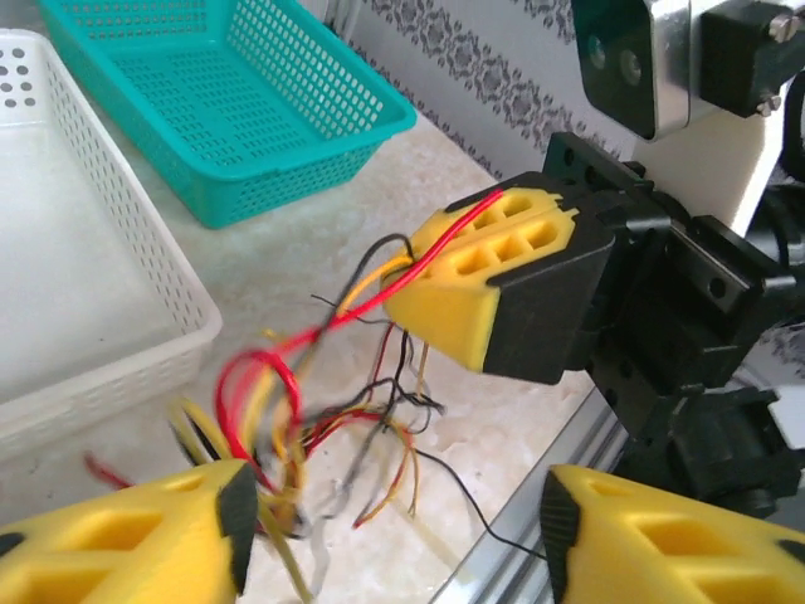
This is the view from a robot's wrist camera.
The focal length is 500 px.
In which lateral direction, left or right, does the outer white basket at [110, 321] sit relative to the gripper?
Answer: I'd say left.
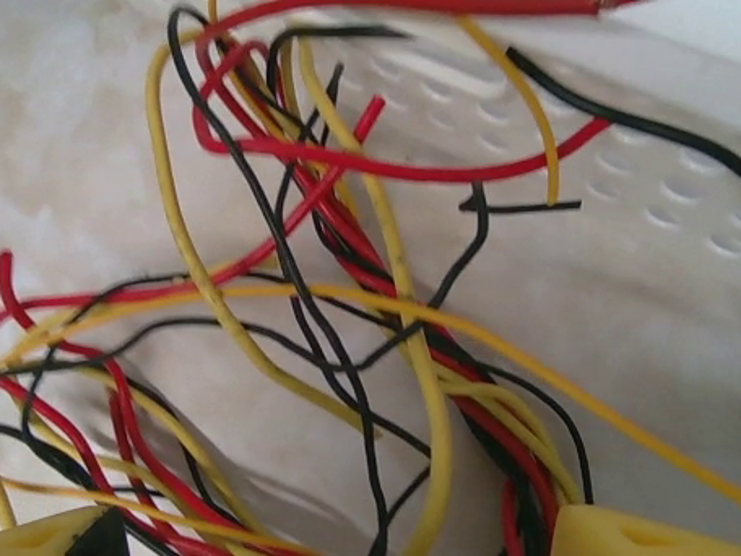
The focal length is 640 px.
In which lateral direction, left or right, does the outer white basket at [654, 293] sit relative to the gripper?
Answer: I'd say right.
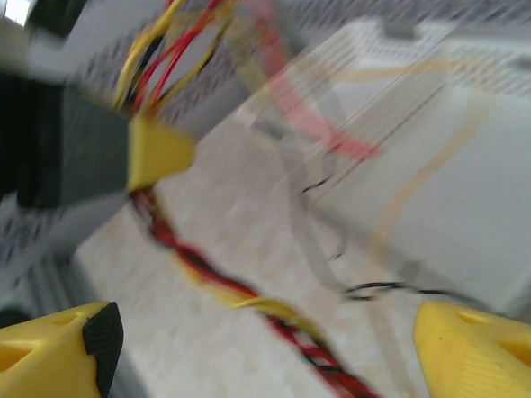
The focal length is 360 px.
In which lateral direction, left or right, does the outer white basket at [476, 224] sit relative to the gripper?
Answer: I'd say right.
